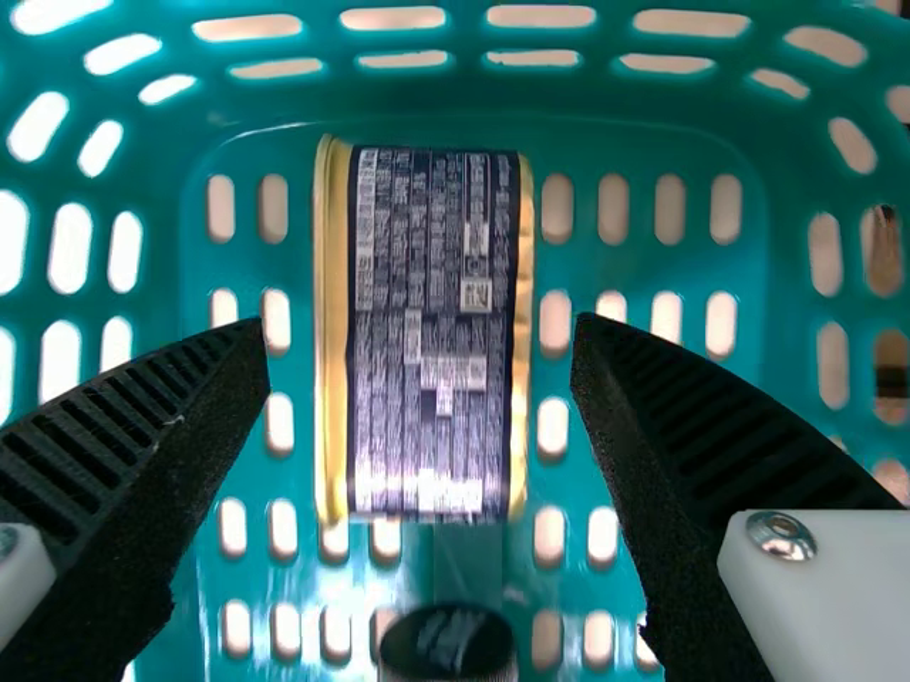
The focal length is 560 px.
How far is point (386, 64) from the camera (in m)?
0.15
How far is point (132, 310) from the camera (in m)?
0.17
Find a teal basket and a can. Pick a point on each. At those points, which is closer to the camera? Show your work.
Teal basket: pixel (718, 155), depth ≈ 17.6 cm
Can: pixel (424, 230), depth ≈ 12.8 cm
Depths: 12.8 < 17.6
Closer: can
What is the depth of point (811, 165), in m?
0.16
